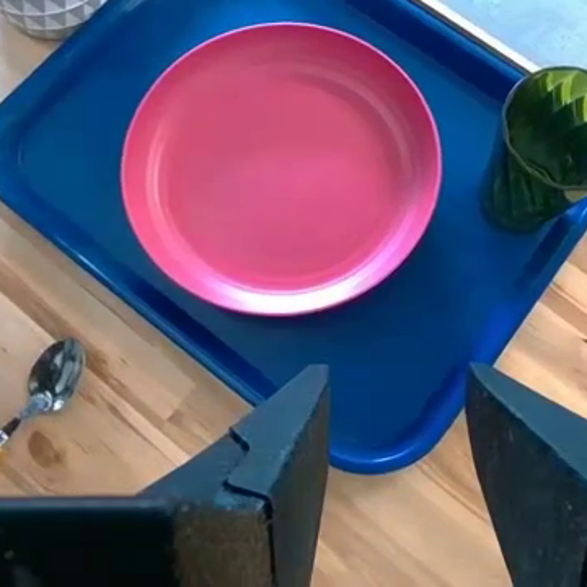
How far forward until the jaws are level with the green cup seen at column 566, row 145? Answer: 32.4 centimetres
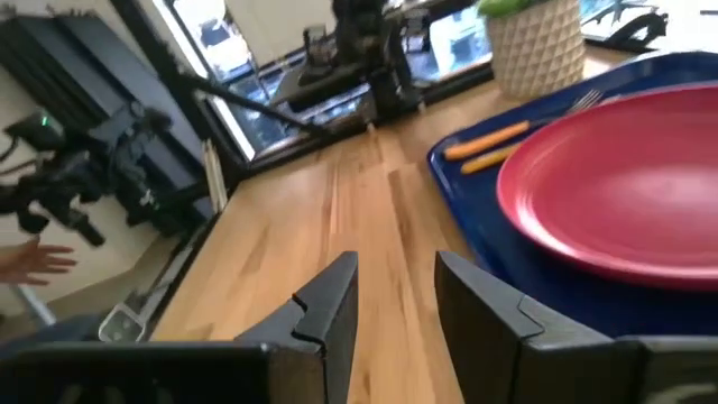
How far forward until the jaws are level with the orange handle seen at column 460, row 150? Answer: 38.0 centimetres
